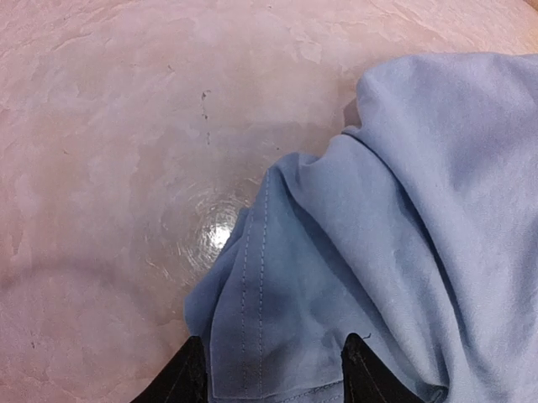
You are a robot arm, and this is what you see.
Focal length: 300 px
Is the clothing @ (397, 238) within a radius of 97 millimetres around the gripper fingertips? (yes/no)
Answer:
yes
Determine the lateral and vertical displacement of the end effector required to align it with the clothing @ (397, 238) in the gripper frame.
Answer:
50 millimetres right / 25 millimetres up
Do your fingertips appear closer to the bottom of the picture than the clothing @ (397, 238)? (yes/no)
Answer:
yes
